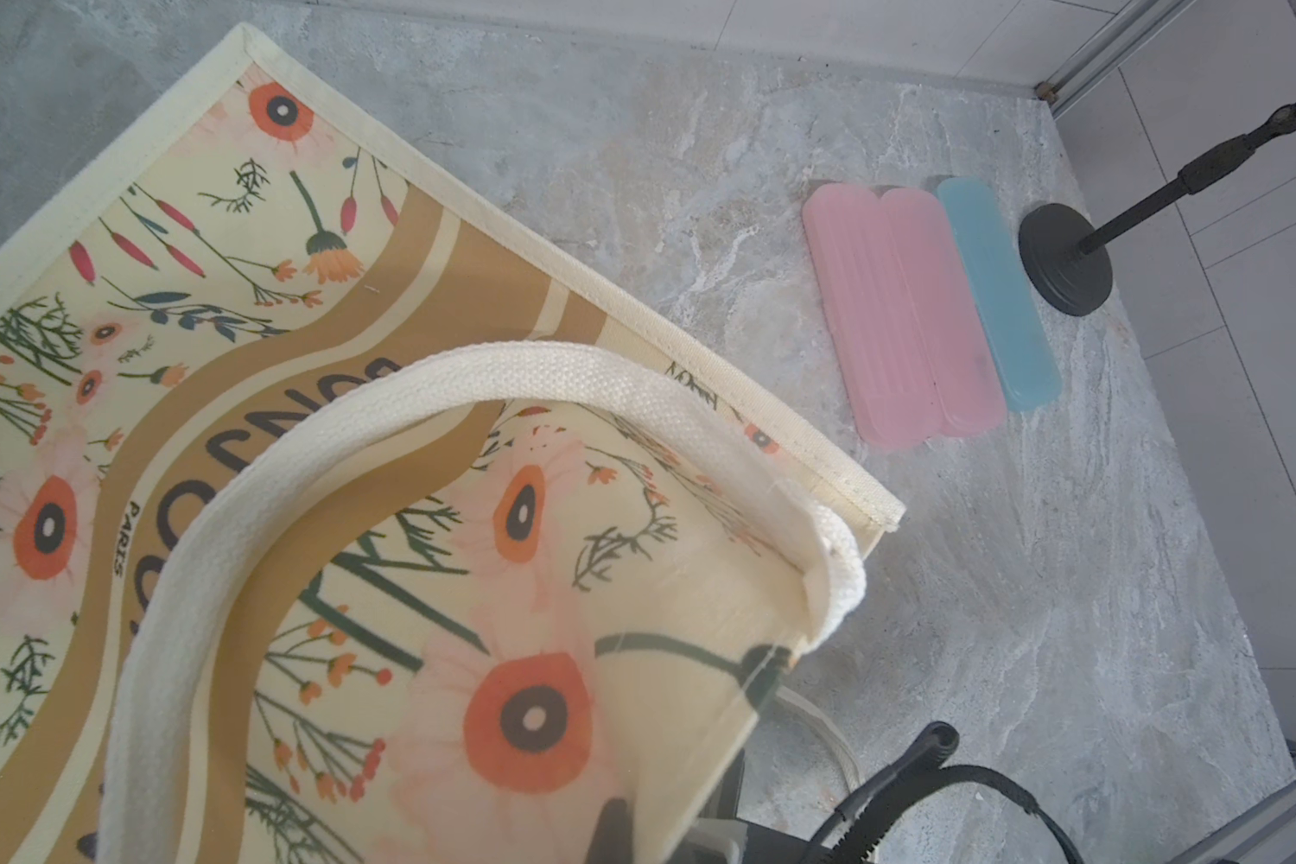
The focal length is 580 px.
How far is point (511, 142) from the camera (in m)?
0.413
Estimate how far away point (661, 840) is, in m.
0.085
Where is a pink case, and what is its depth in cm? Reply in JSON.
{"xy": [907, 333], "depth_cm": 48.8}
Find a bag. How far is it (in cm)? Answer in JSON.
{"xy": [360, 675], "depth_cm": 14.8}
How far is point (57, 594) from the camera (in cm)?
21.6
